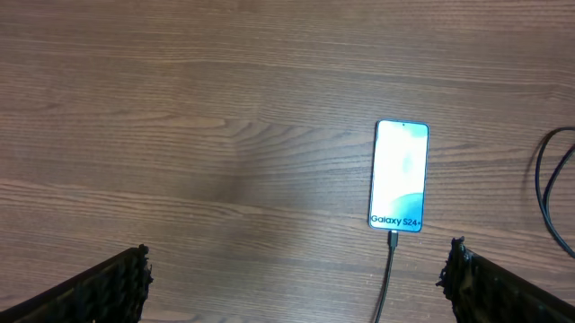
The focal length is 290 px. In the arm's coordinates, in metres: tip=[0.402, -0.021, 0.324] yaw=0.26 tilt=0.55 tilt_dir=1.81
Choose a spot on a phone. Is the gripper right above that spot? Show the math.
Phone: pixel (402, 135)
Where the gripper would land: (284, 207)
Gap right in the picture ≈ 0.169 m
Gap up in the picture ≈ 0.104 m
Picture right, in the arm's axes = (cos(yaw), sin(yaw)) = (cos(0.26), sin(0.26)) = (0.966, 0.257)
Picture up, in the arm's axes = (-sin(yaw), cos(yaw)) = (-0.257, 0.966)
Move = gap right · picture right + gap up · picture up = 0.169 · (0.966, 0.257) + 0.104 · (-0.257, 0.966) = (0.137, 0.144) m
Target = tip + move = (0.402, -0.021) + (0.137, 0.144) = (0.539, 0.123) m
Distance to move = √(0.137² + 0.144²) = 0.199 m
Lined up (within 0.02 m)? 0.199 ≥ 0.02, so no
